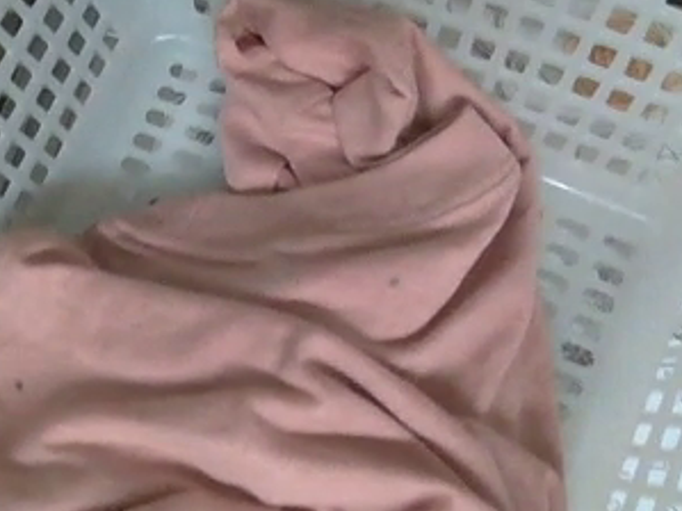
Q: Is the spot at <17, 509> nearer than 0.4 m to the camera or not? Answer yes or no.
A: yes
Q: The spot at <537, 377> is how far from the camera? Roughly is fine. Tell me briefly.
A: Estimated at 0.27 m.
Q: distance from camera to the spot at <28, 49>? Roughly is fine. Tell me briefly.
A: Maybe 0.26 m.
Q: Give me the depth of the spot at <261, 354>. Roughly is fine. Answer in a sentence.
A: I'd estimate 0.24 m.
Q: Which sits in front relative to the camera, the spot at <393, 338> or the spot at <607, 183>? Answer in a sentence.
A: The spot at <393, 338> sits closer.
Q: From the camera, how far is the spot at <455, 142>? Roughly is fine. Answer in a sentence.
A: Its depth is about 0.27 m.
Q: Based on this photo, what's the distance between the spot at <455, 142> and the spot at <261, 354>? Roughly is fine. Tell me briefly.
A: Around 0.09 m, point to point.
